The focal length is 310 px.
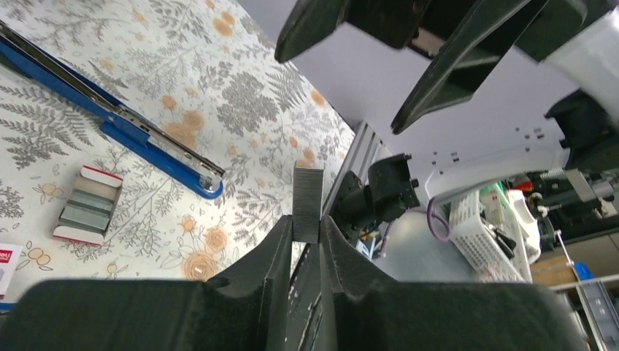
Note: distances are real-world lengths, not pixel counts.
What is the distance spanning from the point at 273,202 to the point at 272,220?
2.9 centimetres

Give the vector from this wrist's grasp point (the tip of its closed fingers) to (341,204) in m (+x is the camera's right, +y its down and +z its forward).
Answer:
(0.056, 0.026, 0.409)

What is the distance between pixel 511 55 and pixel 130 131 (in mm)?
682

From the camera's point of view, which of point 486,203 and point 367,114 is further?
point 486,203

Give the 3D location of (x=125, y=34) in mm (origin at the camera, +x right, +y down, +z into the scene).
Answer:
(-253, -197, 423)

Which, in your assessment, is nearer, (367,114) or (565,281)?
(367,114)

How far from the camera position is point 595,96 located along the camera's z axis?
0.32 meters

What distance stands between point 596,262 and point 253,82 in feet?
14.94

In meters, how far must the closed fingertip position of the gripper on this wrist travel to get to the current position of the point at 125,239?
0.25

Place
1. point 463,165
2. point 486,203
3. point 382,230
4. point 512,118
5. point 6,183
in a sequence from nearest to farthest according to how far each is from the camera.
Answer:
point 6,183
point 463,165
point 382,230
point 512,118
point 486,203

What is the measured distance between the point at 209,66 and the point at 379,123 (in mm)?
450

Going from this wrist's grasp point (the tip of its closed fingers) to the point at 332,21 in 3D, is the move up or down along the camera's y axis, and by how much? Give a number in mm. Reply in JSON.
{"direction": "up", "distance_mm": 101}

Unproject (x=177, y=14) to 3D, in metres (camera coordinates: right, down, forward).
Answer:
(-0.220, -0.270, 0.510)

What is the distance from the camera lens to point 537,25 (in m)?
0.23

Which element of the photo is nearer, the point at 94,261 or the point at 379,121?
the point at 94,261

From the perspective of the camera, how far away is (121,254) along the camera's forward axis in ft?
1.00

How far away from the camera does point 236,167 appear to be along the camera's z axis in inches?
17.83

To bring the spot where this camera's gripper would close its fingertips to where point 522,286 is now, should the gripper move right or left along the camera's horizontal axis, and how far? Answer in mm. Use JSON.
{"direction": "right", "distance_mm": 25}

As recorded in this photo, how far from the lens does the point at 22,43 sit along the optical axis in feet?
0.98

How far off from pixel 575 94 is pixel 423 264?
1.401 feet

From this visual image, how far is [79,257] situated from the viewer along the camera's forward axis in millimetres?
280

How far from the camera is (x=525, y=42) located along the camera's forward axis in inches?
9.61

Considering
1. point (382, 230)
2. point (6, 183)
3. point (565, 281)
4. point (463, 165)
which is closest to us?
point (6, 183)

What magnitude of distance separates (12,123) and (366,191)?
0.45m

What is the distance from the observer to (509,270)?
80.3 centimetres

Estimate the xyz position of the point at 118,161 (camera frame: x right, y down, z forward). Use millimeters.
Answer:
(-211, -19, 341)

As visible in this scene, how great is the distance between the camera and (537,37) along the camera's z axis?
0.775 ft
